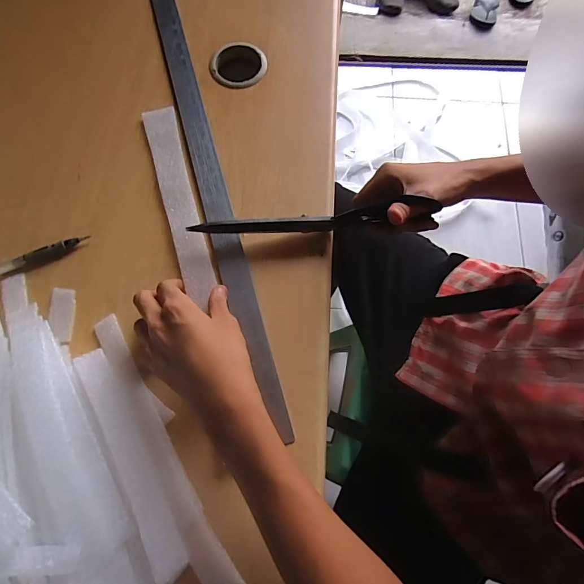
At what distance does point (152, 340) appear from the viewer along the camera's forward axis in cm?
29.9

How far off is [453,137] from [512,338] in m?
1.165

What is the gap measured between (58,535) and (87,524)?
1.9 centimetres

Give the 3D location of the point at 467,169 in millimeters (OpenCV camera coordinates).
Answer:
(169, -118, 357)

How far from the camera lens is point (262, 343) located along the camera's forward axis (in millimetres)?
365

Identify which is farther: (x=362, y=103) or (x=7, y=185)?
(x=362, y=103)

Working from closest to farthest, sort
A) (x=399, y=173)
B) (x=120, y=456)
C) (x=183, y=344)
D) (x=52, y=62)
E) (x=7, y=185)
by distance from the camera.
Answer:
1. (x=183, y=344)
2. (x=120, y=456)
3. (x=399, y=173)
4. (x=7, y=185)
5. (x=52, y=62)

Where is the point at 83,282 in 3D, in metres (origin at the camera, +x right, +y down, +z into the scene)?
(-0.211, -0.010, 0.377)

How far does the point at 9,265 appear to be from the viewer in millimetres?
375

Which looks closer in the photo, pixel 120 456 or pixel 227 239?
pixel 120 456

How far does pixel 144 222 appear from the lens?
1.295 ft

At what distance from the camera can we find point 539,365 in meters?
0.274

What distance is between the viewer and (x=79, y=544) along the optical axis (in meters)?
0.275

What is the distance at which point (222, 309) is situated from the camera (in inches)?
13.18

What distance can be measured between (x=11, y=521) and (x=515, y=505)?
0.391 meters

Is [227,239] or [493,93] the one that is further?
[493,93]

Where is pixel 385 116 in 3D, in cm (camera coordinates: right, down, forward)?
(32.5, -61.2, 129.5)

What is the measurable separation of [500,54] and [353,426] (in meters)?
1.566

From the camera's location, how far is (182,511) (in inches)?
12.31

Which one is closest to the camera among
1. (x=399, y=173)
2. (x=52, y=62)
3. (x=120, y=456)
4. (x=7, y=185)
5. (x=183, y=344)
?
(x=183, y=344)

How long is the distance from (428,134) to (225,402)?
4.193ft

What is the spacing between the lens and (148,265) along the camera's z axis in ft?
1.244

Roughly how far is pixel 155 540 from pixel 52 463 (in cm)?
10.0
